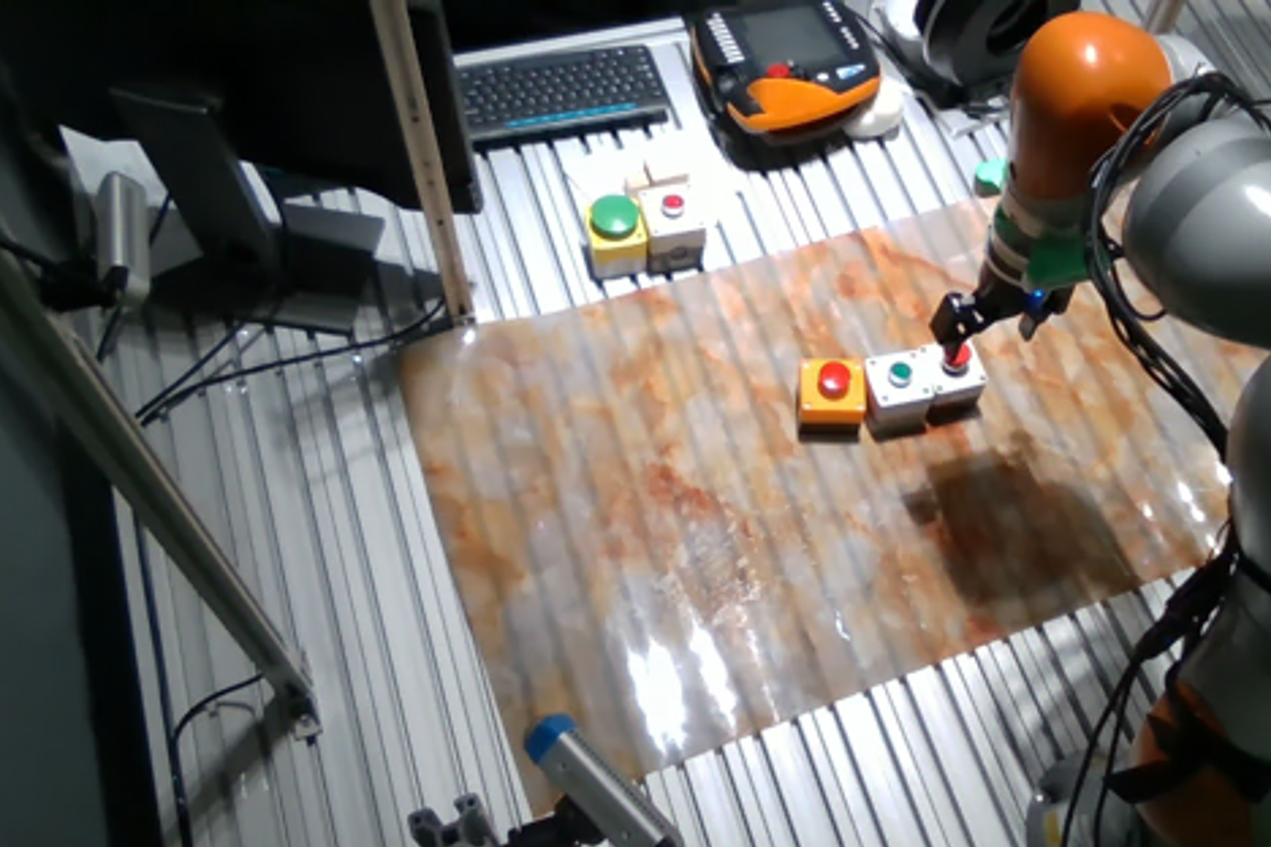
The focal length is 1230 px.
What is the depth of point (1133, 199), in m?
0.896
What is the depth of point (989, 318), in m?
1.257
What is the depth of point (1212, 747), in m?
0.922
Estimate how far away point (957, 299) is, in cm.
123.4
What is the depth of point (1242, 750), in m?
0.907
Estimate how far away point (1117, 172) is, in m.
1.010
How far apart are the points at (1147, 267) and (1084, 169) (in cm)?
15.2
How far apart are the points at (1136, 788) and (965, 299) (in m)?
0.509
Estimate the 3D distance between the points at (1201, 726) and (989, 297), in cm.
49.2
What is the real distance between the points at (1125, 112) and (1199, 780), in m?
0.517
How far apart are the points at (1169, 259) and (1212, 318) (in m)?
0.051
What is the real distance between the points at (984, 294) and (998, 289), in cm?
2.5
